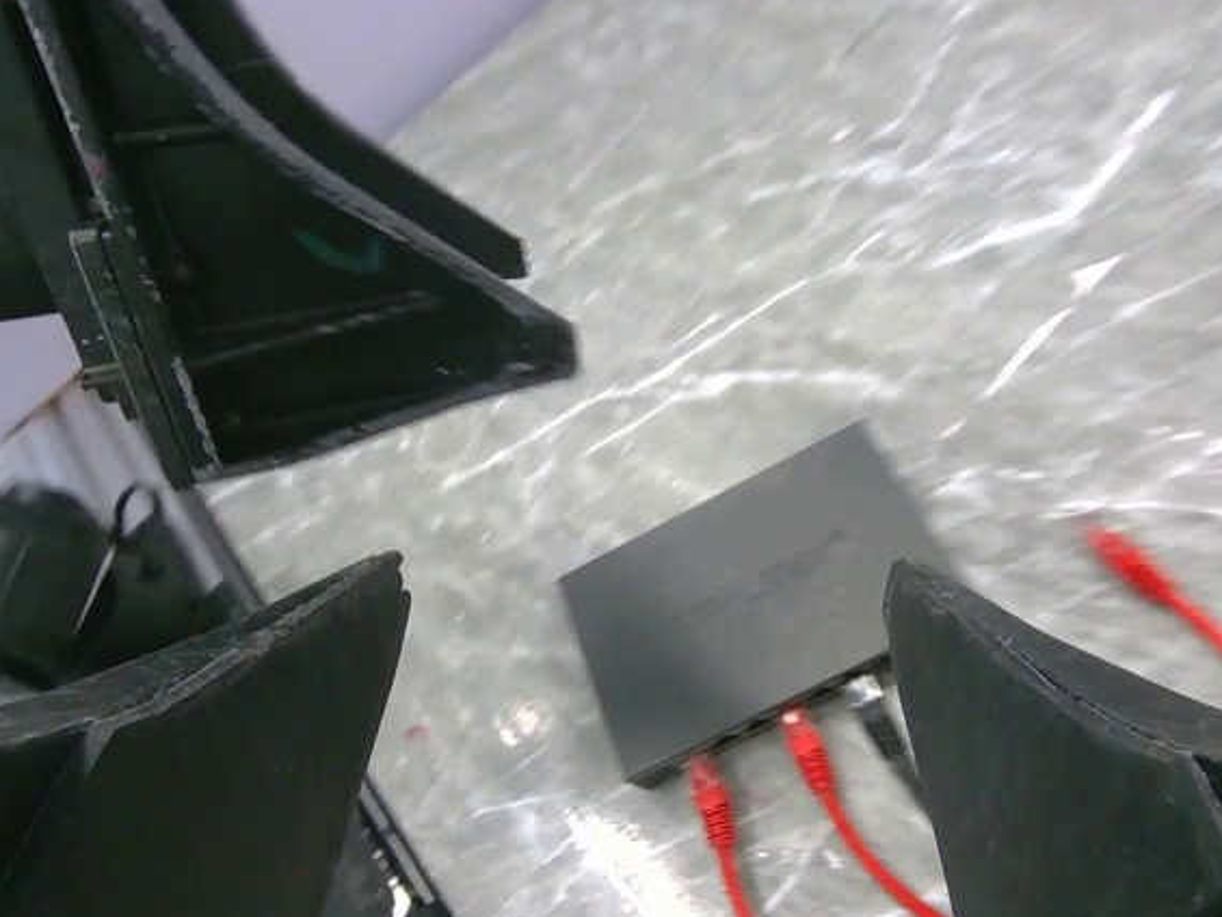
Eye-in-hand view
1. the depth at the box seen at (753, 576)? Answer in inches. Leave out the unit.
14.5
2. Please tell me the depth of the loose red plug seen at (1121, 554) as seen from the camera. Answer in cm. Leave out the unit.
34.0
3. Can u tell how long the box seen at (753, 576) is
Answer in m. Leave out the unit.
0.157
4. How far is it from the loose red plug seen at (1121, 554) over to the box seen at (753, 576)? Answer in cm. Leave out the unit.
14.8
